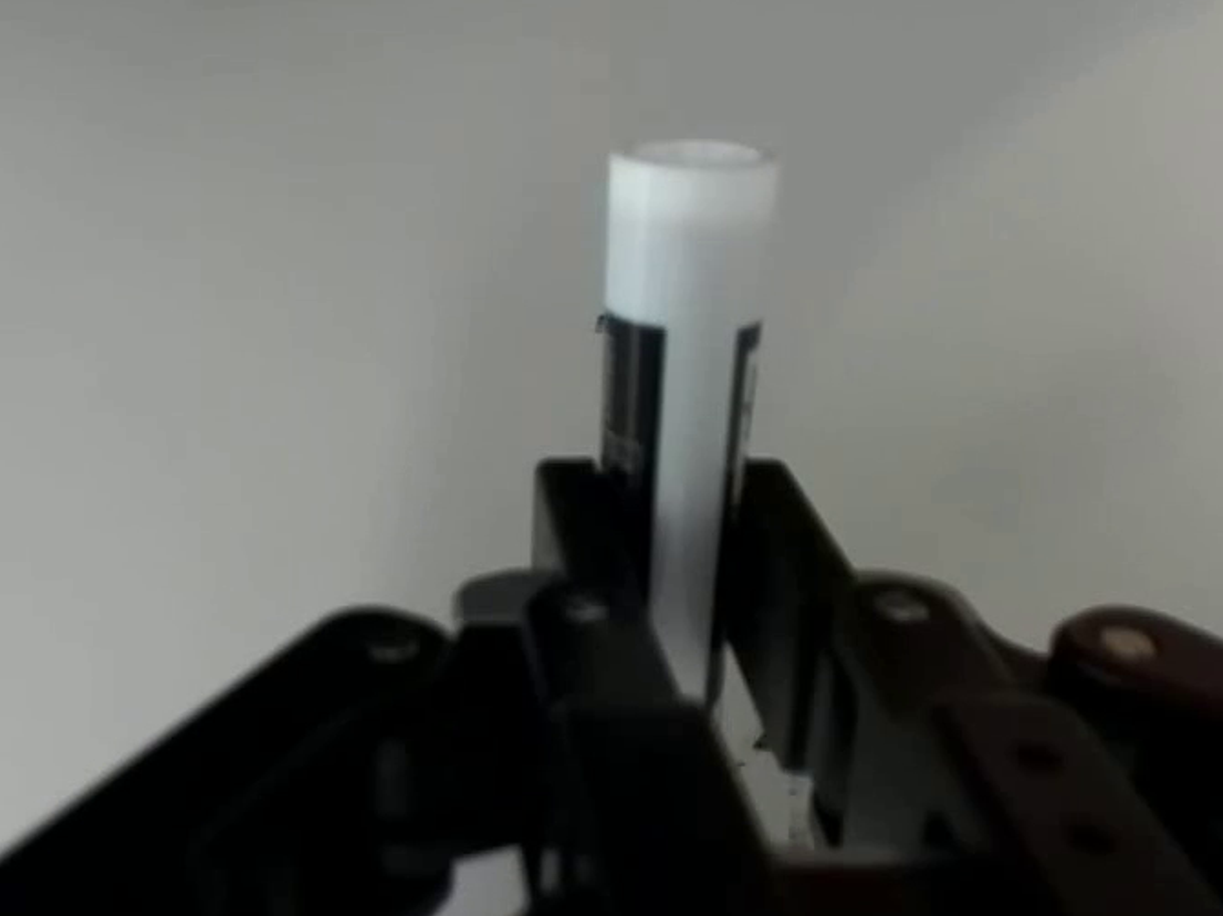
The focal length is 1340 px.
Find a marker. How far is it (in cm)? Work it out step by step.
Pixel: (692, 188)
Edge pixels: (603, 409), (749, 425)
Apparent span = sqrt((749 - 603)^2 + (425 - 409)^2) = 147 px
Physical span: about 1.6 cm
Depth = focal length * physical span / apparent span = 1340 * 1.6 / 147 = 14.6 cm
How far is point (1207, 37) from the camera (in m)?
0.423
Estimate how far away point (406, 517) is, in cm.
26.8
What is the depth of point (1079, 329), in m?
0.310
